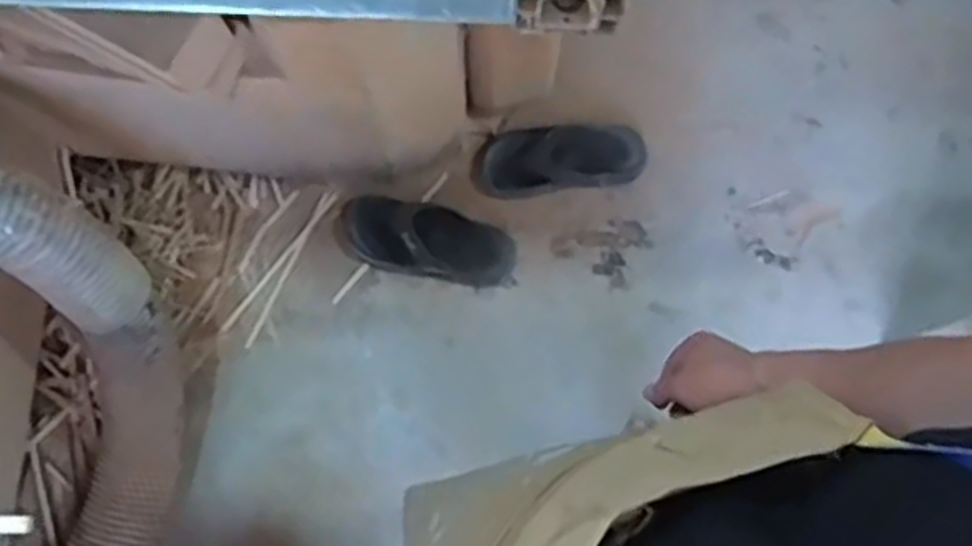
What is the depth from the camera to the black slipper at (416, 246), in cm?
149.1
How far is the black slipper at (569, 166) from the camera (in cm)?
154.7
